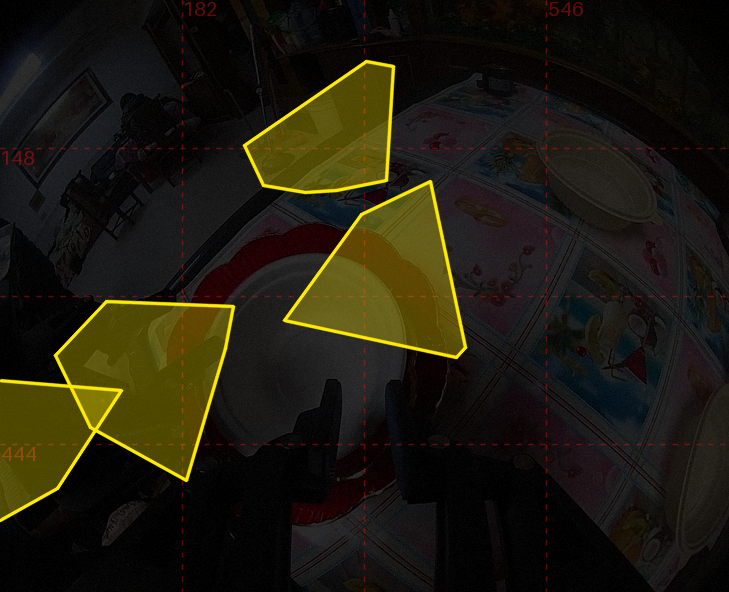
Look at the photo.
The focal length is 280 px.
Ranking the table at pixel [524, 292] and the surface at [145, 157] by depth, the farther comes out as the surface at [145, 157].
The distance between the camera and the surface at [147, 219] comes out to 2.11 meters.
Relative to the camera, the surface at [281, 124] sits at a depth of 1.82 meters.
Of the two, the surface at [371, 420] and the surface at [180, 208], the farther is the surface at [180, 208].
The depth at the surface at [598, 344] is 0.16 meters.
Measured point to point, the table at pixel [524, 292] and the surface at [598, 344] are 0.08 meters apart.
